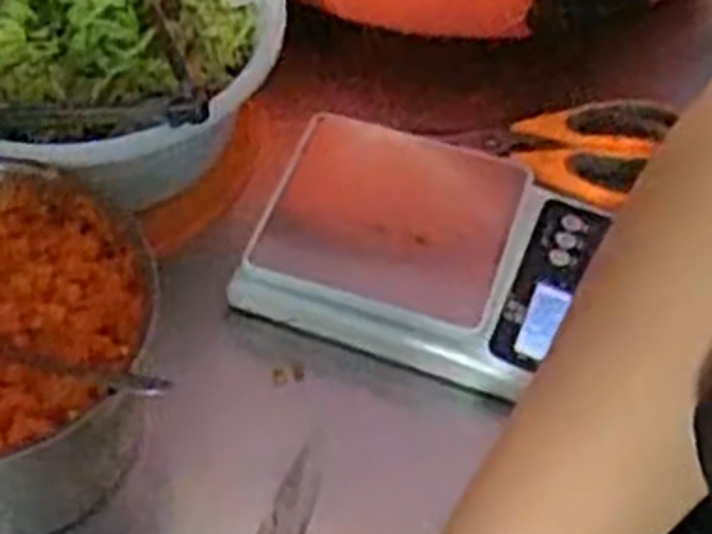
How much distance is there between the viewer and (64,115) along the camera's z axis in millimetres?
680

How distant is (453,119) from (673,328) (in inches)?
16.99

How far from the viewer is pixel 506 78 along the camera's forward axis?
0.836 metres

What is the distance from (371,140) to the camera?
806 millimetres

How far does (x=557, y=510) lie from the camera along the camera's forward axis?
39.5cm

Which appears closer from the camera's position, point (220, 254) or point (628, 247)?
point (628, 247)

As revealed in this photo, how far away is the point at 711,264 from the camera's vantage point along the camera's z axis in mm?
419

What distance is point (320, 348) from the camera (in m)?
0.713

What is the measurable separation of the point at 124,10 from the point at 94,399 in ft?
1.038

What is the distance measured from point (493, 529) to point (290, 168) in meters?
0.414

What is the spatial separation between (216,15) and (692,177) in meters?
0.425

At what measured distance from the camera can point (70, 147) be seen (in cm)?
65.1

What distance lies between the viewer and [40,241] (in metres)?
0.648

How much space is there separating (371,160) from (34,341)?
0.978 feet

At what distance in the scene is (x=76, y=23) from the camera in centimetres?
77.7

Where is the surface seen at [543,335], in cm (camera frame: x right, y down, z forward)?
(10.6, 4.0, 70.2)

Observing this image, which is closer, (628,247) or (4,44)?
(628,247)

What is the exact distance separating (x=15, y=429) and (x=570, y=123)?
464 mm

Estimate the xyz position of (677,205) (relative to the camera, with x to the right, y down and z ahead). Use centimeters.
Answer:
(11.1, -2.0, 43.8)

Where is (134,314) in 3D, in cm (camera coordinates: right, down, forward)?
(-11.4, 2.4, 60.4)
